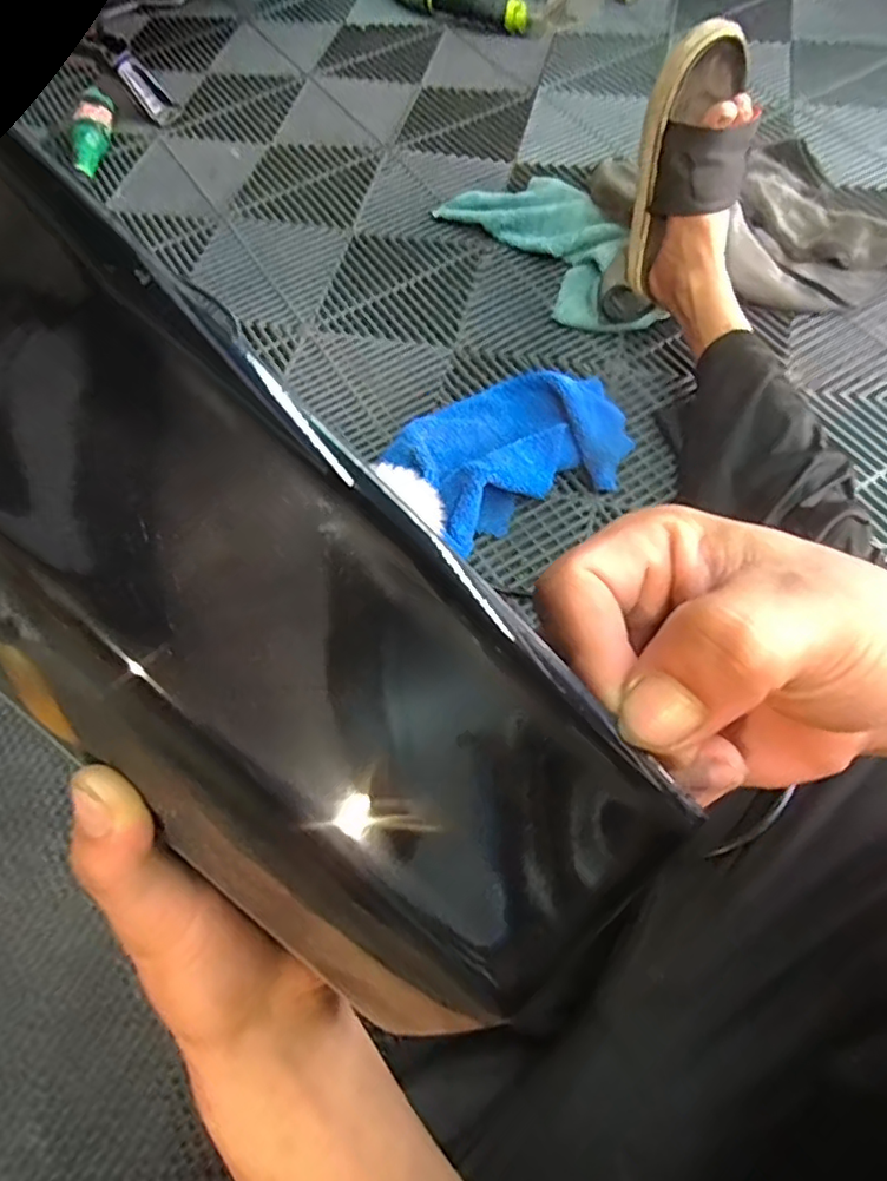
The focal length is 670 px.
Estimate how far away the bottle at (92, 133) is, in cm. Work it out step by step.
Edges: (98, 89), (83, 175)
Physical size ~ 13.7 cm
Apparent size = sqrt((98 - 83)**2 + (175 - 89)**2) = 87 px
Depth = focal length * physical size / apparent size = 670 * 13.7 / 87 = 105.5 cm
